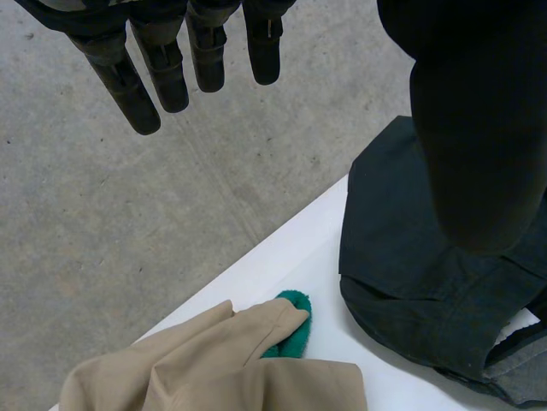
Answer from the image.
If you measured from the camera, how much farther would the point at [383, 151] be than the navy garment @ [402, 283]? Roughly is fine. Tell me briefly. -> Looks like 77 mm.
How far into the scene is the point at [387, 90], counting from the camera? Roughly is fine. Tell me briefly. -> The camera is 842 mm from the point at [387, 90].
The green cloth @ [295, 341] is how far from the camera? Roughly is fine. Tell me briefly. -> 349 mm or so.
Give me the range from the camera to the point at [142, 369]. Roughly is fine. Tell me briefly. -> Approximately 335 mm.
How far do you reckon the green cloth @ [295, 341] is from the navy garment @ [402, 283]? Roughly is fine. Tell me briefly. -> My estimate is 128 mm.
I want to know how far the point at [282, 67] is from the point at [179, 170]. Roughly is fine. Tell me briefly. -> 305 mm or so.
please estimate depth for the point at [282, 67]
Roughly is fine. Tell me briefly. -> 693 mm or so.
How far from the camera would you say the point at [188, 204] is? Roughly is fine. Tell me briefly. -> The point at [188, 204] sits about 623 mm away.
